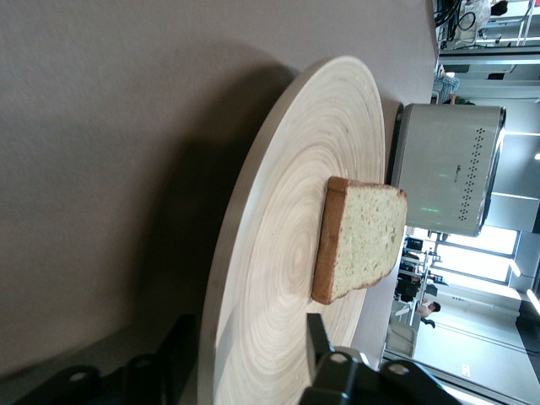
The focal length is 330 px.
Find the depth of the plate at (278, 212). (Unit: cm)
21.7
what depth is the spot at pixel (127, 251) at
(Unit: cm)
13.3
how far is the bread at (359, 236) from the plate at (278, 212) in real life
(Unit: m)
0.126
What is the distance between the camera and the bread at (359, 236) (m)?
0.312
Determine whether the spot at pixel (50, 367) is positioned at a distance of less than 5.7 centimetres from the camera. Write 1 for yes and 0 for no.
0
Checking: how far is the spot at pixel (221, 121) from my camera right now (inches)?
6.7
